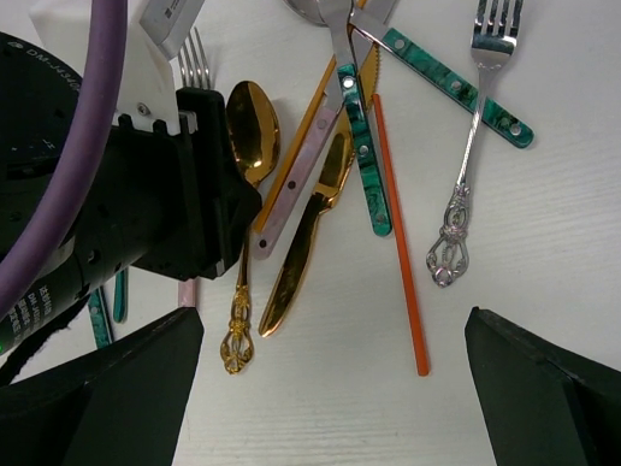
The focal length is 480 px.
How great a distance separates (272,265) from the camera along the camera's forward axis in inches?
13.21

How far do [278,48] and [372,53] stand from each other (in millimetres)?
69

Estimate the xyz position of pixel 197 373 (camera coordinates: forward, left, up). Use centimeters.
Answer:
(35.0, 8.3, -10.4)

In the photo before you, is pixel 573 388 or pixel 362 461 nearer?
pixel 573 388

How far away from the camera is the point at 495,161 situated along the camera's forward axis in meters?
0.290

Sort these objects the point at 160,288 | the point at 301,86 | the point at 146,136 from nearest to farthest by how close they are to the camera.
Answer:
the point at 146,136 < the point at 301,86 < the point at 160,288

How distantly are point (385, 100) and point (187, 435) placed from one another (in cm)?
28.0

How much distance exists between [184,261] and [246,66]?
0.557 ft

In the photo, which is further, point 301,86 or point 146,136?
point 301,86

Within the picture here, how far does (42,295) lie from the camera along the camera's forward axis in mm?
171

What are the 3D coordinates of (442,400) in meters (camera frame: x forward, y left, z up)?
(0.293, -0.084, -0.106)

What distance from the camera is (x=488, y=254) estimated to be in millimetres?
289

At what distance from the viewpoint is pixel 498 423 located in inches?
4.54

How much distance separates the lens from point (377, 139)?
1.032 ft

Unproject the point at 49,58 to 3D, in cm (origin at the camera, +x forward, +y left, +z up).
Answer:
(13.7, 7.3, 4.9)

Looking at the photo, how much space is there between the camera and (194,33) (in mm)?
365

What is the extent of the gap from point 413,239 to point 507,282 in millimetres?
63

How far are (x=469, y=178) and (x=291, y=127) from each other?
4.98 inches

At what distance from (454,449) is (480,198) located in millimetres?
159

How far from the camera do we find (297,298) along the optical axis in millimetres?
328

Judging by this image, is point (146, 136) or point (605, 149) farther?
point (605, 149)

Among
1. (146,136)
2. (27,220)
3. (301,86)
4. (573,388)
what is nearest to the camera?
(573,388)

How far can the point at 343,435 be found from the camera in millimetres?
313
